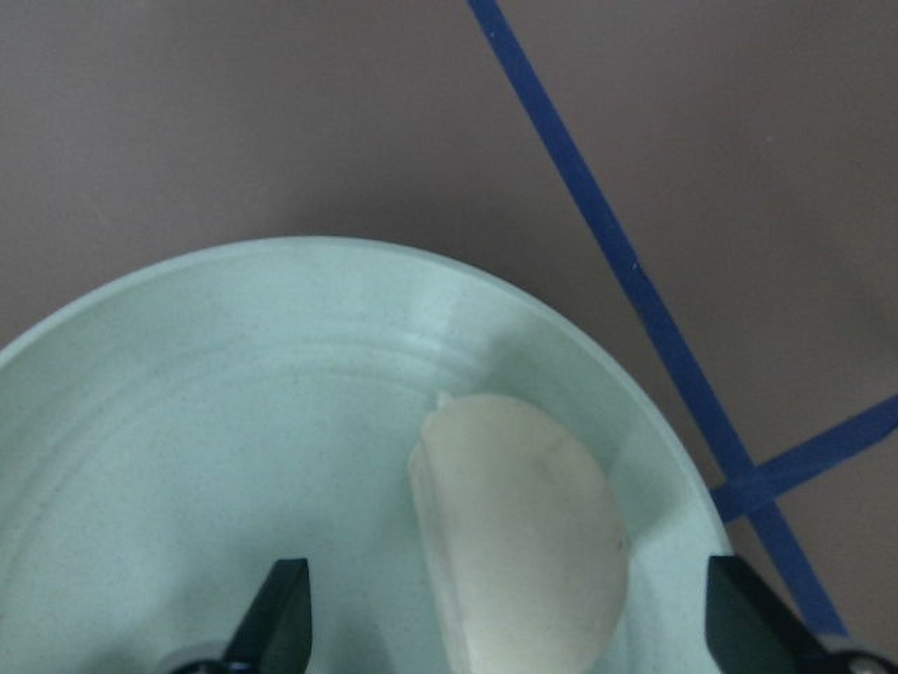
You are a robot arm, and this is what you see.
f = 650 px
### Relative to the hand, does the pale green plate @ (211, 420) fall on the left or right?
left

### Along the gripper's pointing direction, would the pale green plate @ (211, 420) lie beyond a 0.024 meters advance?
no

